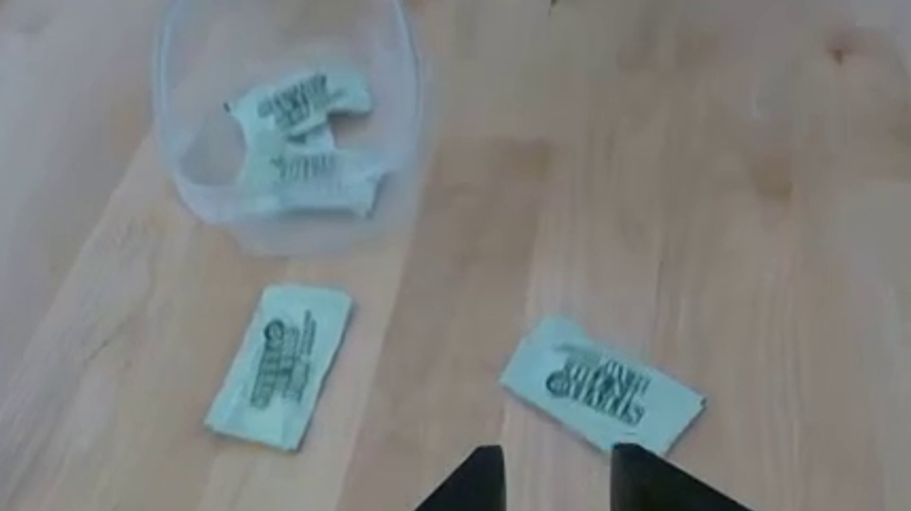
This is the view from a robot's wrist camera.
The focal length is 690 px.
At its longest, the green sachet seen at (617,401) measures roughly 59 millimetres.
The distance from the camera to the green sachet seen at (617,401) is 221 millimetres.
